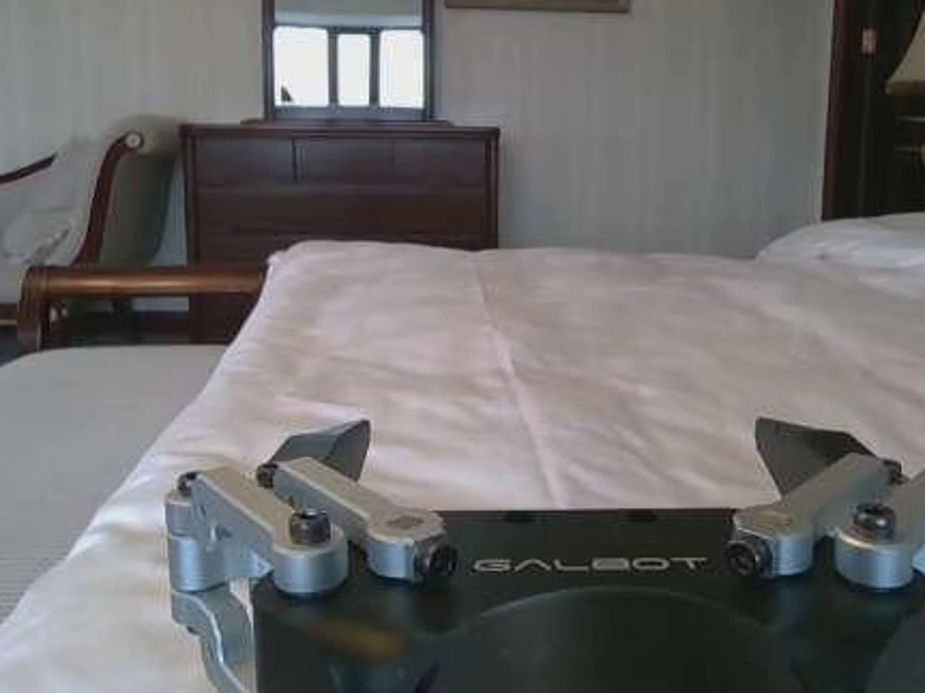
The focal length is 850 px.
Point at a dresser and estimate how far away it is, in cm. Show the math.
Pixel: (269, 187)
Edge pixels: (184, 194), (497, 184)
Span in the image = √((497 − 184)² + (194 − 184)²) = 313 px
True span ≈ 113.4 cm
Distance = focal length × true span ÷ span in the image = 850 × 113.4 ÷ 313 = 308.0 cm
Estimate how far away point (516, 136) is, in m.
3.673
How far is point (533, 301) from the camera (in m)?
1.137
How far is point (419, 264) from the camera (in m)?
1.408
